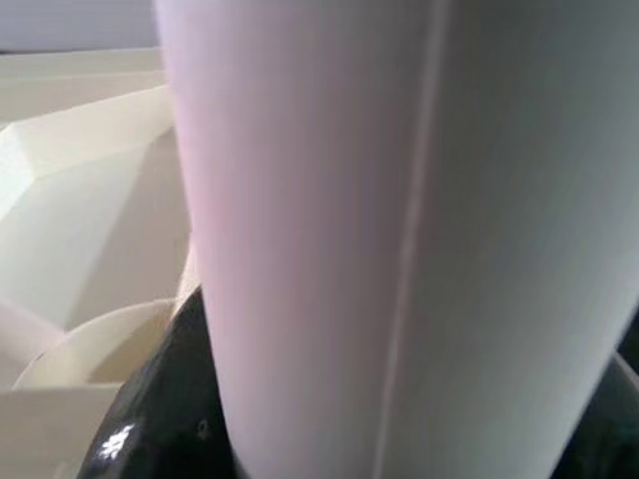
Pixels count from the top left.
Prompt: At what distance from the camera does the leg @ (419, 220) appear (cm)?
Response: It's 4.7 cm away.

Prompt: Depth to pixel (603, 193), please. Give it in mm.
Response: Somewhere near 47 mm.

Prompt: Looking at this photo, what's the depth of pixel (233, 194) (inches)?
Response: 2.1 in from the camera.

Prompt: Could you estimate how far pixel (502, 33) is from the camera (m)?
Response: 0.039 m or so.

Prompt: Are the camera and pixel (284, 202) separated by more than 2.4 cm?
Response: Yep

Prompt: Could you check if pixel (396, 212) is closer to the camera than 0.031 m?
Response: Nope

